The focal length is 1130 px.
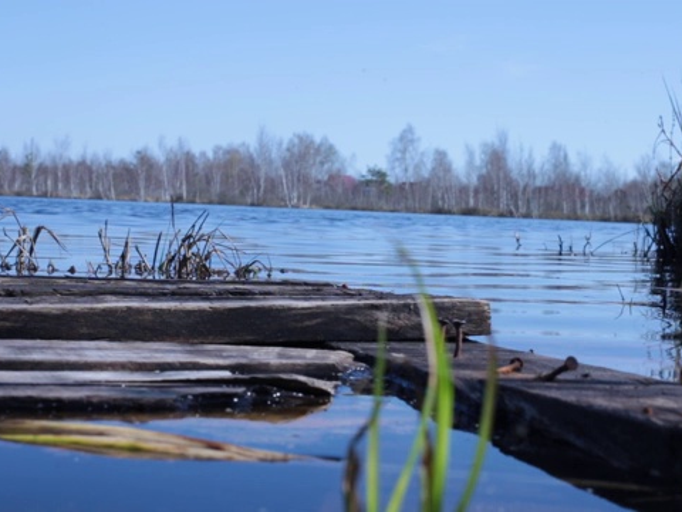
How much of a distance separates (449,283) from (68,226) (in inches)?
529

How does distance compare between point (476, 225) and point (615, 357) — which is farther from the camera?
point (476, 225)

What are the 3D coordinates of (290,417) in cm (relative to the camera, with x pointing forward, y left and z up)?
(288, 13, -41)

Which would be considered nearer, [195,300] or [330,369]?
[330,369]

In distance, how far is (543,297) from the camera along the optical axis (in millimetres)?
7973

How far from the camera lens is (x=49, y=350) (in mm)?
3301

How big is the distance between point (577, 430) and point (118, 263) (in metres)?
8.45

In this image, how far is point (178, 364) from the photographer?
326cm

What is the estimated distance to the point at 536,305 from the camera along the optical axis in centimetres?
733

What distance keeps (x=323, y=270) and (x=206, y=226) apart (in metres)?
14.4

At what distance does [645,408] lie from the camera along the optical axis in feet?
7.73

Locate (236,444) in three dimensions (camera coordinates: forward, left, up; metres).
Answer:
(2.49, 0.23, -0.41)

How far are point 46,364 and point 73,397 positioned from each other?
1.38 feet

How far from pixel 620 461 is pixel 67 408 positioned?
1309mm

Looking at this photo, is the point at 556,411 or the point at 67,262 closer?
the point at 556,411

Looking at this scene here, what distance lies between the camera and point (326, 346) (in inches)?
163

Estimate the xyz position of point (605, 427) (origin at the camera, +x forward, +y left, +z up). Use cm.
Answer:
(239, -56, -36)

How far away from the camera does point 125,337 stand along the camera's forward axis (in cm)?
391

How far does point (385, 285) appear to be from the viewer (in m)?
8.56

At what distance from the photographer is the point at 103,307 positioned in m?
3.89

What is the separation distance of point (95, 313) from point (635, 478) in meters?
2.19

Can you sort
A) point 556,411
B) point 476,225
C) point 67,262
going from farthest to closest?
1. point 476,225
2. point 67,262
3. point 556,411

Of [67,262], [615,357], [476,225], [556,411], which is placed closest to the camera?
[556,411]
